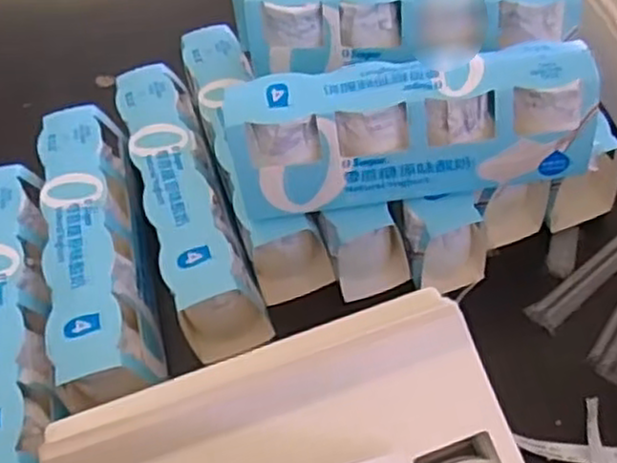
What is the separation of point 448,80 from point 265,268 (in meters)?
0.238

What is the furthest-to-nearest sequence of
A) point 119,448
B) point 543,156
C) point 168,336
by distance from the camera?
point 168,336, point 543,156, point 119,448

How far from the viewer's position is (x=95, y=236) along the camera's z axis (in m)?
0.588

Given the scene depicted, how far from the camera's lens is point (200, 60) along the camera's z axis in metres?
0.692

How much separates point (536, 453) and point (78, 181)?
42.6 cm

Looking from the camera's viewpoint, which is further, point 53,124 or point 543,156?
point 53,124

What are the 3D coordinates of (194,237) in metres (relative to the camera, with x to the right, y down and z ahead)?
(-0.088, 0.004, 0.579)

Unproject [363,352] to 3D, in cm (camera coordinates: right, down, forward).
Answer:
(3.7, 7.9, 47.7)

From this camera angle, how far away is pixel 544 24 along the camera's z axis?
0.553 m

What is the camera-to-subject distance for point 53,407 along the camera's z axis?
21.77 inches

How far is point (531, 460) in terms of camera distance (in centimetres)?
54.1

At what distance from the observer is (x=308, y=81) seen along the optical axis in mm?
526

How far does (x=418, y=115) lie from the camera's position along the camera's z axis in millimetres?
509

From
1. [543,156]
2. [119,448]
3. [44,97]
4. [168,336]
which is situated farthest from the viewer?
[44,97]

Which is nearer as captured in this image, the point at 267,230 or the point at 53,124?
the point at 267,230

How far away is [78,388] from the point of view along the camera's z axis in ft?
1.873

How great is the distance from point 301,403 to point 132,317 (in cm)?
17.2

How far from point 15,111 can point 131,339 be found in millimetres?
372

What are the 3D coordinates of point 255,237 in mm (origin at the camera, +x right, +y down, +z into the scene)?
(-41, 4, 580)

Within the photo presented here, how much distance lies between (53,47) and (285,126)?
429 millimetres

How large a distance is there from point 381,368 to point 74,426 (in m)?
0.193

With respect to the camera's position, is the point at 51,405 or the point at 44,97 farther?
the point at 44,97

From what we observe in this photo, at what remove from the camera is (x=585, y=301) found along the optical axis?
592 millimetres
